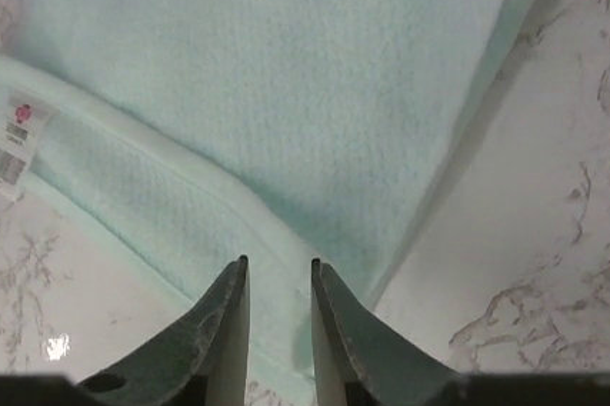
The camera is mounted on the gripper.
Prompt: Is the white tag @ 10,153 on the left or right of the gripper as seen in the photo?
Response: Left.

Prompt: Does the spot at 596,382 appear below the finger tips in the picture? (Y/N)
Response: Y.

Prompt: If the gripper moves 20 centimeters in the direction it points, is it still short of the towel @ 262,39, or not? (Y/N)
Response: N.

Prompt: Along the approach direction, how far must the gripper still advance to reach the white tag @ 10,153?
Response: 0.108 meters.

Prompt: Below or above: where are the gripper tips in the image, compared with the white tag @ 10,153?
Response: Below.

